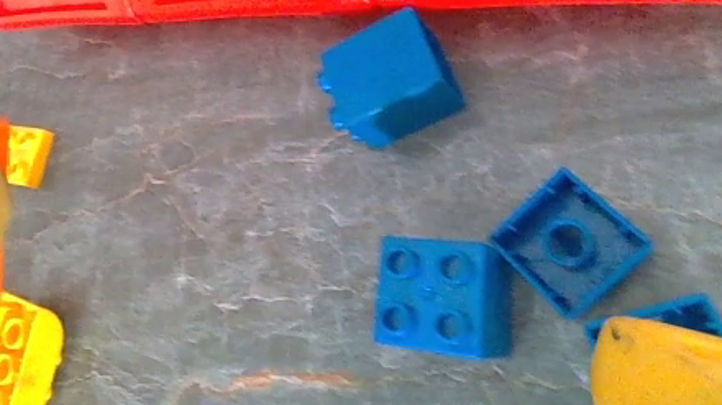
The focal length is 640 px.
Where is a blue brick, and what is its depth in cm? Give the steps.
Position in the image: (443, 297)
Endpoints: (441, 352), (449, 241)
Size in pixels = sqrt((449 - 441)^2 + (352 - 241)^2) = 111 px
Real size: about 3.1 cm
Depth = focal length * real size / size in pixels = 640 * 3.1 / 111 = 17.9 cm
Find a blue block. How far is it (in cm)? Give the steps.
Position in the image: (388, 79)
Endpoints: (361, 32), (409, 133)
Size in pixels = sqrt((409 - 361)^2 + (133 - 32)^2) = 112 px
Real size: about 4.2 cm
Depth = focal length * real size / size in pixels = 640 * 4.2 / 112 = 24.0 cm
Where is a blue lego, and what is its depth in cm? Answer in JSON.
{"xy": [694, 310], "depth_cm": 16.8}
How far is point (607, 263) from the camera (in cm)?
18.7
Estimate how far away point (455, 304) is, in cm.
18.1
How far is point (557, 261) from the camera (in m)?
0.186
